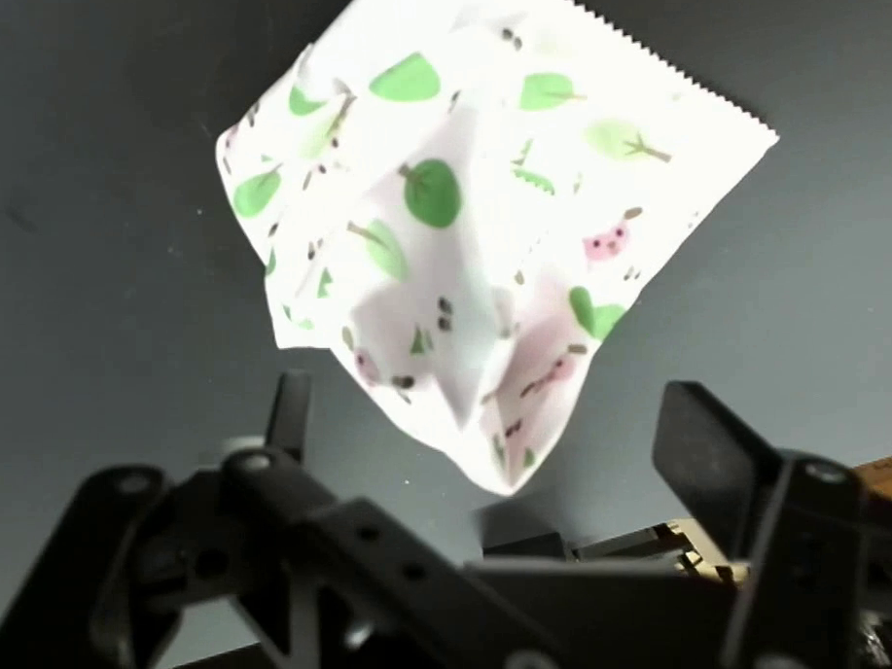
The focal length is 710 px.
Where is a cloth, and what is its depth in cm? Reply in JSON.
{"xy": [477, 167], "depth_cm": 14.2}
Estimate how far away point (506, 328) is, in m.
0.14
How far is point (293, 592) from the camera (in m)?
0.10
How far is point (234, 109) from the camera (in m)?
0.19
